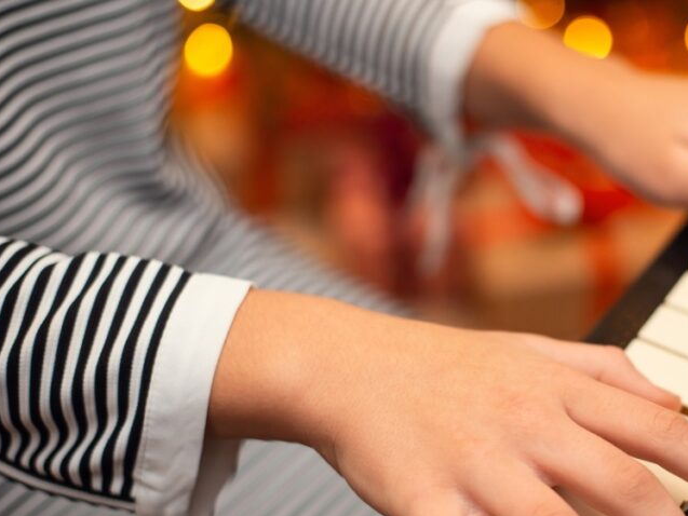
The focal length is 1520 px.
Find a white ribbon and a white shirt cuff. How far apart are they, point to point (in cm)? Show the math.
White ribbon: pixel (449, 179), depth ≈ 86.4 cm
White shirt cuff: pixel (187, 409), depth ≈ 52.2 cm
Difference across the image ≈ 12.7 cm
Depth difference = 86.4 - 52.2 = 34.2 cm
Total distance = √(difference across the image² + depth difference²) = √(12.7² + 34.2²) = 36.5 cm
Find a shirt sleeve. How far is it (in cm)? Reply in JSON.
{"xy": [99, 375], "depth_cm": 52.1}
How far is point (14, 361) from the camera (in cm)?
52.1
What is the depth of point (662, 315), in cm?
58.1
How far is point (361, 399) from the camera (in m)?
0.516
